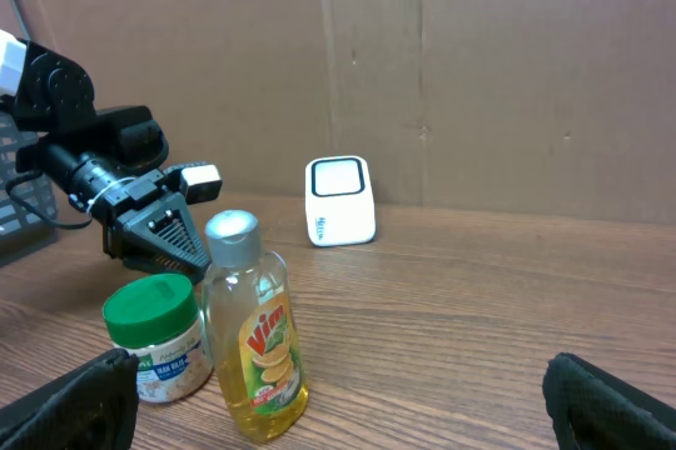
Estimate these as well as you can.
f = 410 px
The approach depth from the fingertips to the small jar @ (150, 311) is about 172 millimetres.
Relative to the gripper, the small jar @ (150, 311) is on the left.
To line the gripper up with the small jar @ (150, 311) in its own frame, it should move 150 millimetres left and 113 millimetres down.
